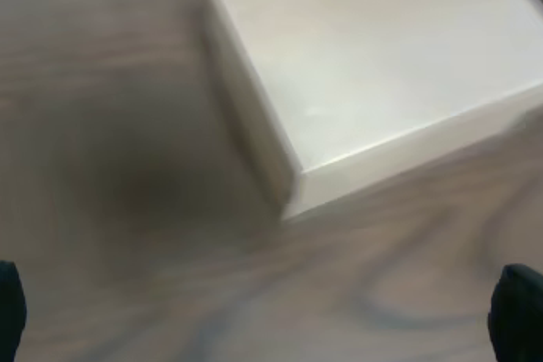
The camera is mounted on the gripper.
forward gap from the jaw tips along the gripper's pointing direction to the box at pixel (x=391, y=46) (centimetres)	22
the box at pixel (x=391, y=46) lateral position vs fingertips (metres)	0.08 right
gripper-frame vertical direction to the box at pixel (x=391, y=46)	down
